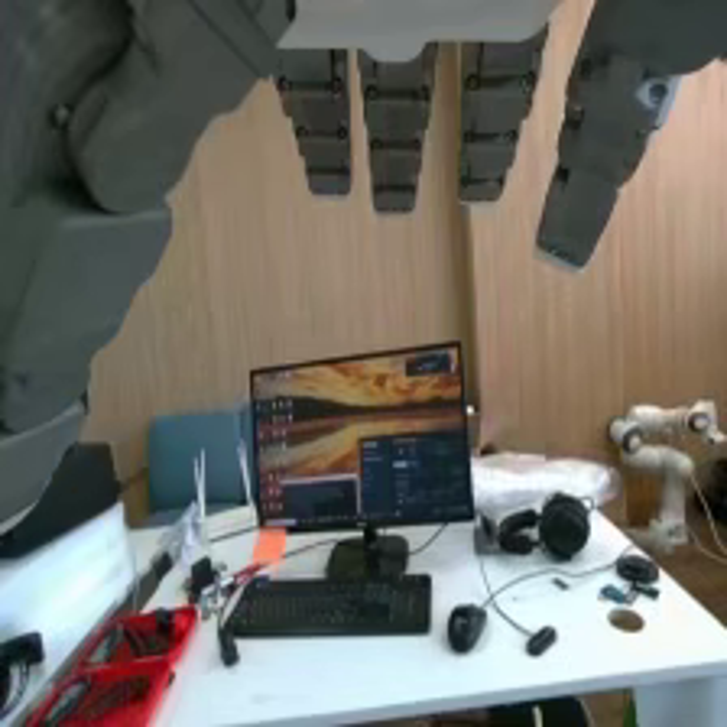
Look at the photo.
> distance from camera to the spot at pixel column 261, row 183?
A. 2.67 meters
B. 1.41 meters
A
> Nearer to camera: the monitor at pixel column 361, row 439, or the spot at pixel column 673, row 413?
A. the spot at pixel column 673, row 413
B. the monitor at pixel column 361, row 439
B
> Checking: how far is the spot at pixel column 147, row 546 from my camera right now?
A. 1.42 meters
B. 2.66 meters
A
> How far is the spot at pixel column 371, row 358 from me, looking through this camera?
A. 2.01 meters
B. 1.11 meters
B
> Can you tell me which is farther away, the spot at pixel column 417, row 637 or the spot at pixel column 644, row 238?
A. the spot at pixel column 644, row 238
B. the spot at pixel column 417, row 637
A
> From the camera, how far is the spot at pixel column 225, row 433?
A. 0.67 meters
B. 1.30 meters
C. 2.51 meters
C
